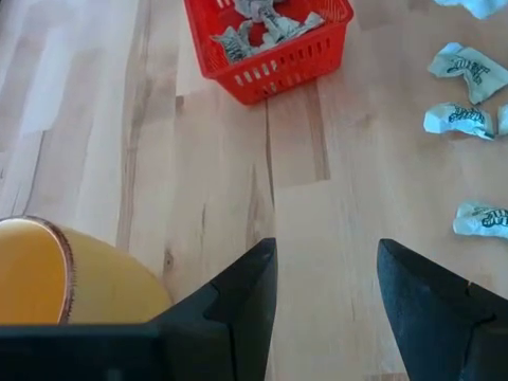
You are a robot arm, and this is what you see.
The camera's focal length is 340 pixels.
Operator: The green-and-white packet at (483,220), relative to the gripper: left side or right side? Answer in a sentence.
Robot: To line up with the green-and-white packet at (483,220), the gripper must shift right.
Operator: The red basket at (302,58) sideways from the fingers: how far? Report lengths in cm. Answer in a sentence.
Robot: The left/right displacement of the red basket relative to the tool tip is 0.7 cm to the left.
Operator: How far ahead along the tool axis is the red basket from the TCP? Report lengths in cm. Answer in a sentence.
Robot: In the pointing direction, the distance still to close between the jaws and the red basket is 17.5 cm.
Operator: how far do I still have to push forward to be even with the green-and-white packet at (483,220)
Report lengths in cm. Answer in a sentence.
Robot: The gripper's remaining advance to be level with the green-and-white packet at (483,220) is 9.1 cm.
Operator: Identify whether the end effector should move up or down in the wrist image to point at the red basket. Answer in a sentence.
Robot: From the wrist cam's viewpoint, getting the tool on the red basket means going up.
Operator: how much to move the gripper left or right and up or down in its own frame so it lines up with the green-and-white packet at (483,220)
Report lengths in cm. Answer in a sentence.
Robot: It's 10.1 cm to the right and 2.9 cm down in the gripper's frame.
